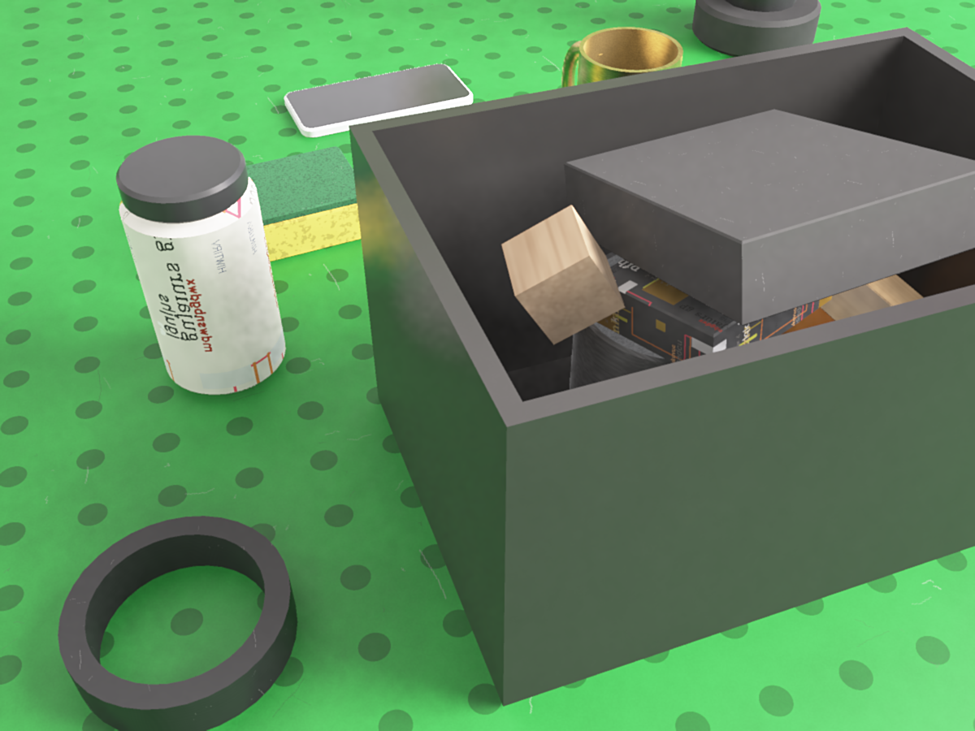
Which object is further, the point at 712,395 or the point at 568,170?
the point at 568,170

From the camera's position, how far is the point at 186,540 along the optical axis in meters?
0.460

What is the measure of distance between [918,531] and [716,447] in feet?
0.518

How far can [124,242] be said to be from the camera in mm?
670

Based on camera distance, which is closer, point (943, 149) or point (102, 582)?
point (102, 582)

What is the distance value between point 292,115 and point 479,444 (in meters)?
0.525

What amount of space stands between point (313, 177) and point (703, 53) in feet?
1.334

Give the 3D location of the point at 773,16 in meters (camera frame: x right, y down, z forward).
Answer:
(0.246, -0.301, 0.854)

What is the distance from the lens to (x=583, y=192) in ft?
1.471

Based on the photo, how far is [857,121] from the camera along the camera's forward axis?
538 millimetres

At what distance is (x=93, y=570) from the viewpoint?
1.452 feet

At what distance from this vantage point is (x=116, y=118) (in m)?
0.797

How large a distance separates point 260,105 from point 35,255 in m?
0.236

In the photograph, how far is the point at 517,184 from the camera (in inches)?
19.14

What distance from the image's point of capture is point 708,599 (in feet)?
1.382

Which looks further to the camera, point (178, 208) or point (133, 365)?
point (133, 365)

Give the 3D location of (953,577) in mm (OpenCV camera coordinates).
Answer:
(220, 100, 467)
